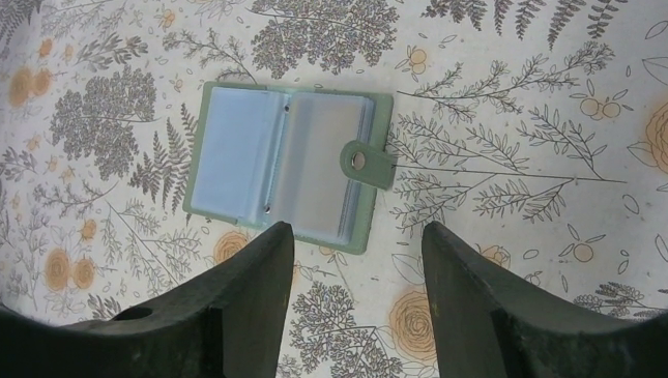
**Determine whether the spot at [303, 285] is positioned at a distance of less than 0.5m from the camera. Yes or no?**
Yes.

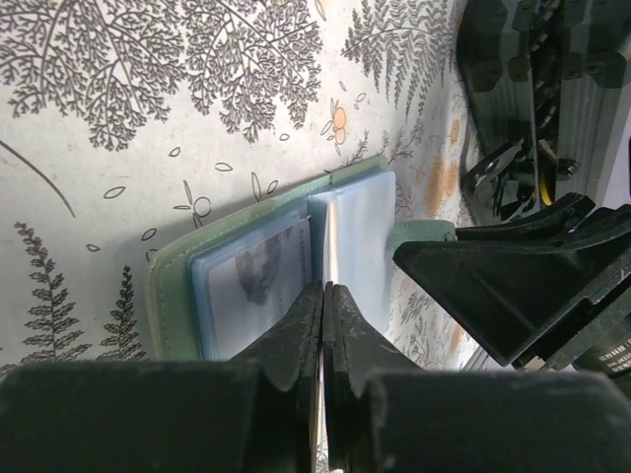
**Determine whether the spot at [483, 53] is positioned at a distance of less than 0.2m from the camera. Yes or no?**
No.

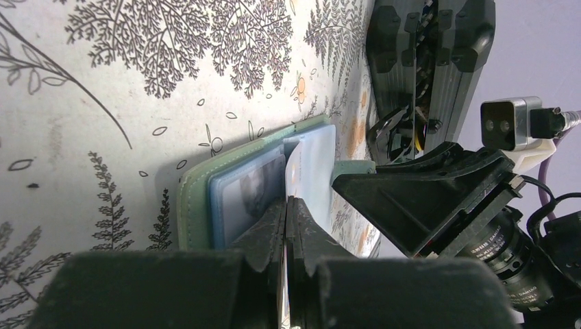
**Determine whether the spot at [221, 225] is positioned at a distance of less than 0.05m from the camera. Yes or no?**
No.

